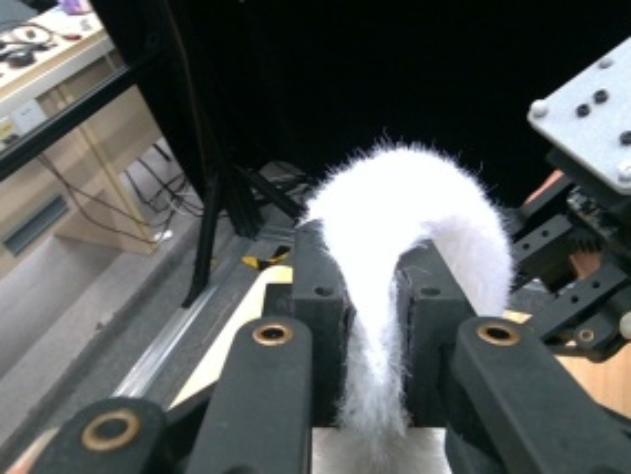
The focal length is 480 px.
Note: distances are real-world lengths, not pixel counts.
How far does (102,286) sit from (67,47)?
794 millimetres

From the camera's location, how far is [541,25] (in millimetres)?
1008

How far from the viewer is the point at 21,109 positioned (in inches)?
49.12

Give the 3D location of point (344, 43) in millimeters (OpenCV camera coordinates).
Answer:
(75, -510, 1257)

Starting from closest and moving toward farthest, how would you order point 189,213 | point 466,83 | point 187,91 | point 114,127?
point 466,83
point 187,91
point 114,127
point 189,213

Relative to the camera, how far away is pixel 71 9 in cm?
174.5

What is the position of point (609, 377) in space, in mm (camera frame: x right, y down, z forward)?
(295, 141, 485)

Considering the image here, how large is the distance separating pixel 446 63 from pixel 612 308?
43.11 inches

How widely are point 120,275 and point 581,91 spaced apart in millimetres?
1743

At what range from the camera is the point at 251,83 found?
1.510 meters

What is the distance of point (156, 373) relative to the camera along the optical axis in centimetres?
136.3

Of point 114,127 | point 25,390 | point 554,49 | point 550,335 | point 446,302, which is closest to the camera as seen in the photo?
point 446,302

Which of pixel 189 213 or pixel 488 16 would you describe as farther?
pixel 189 213

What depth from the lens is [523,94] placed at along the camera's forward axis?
1.140m

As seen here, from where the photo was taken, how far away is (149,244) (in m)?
1.734

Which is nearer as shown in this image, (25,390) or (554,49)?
(554,49)

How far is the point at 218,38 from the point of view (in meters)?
1.357

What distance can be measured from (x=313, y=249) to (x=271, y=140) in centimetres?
163.2

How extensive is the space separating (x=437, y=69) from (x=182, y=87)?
26.60 inches

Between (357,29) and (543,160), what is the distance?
58.5 centimetres

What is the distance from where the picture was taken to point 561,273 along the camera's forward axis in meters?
0.244

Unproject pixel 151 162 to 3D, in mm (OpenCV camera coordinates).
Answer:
(-739, -335, 2146)

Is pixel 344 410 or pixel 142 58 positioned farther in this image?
pixel 142 58
